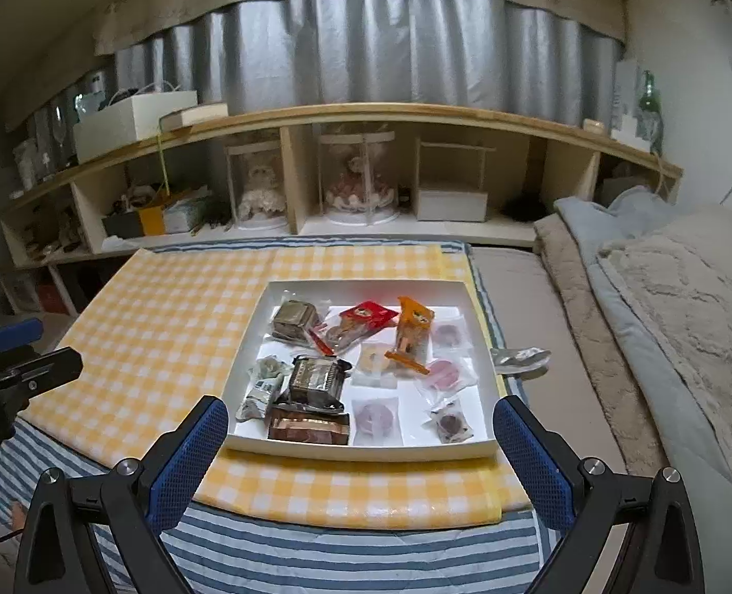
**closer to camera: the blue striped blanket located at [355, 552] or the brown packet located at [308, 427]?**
The blue striped blanket

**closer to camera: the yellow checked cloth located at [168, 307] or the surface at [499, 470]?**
The surface at [499, 470]

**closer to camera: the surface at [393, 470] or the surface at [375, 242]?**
The surface at [393, 470]

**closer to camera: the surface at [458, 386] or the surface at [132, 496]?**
The surface at [132, 496]

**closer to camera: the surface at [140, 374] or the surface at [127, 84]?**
The surface at [140, 374]

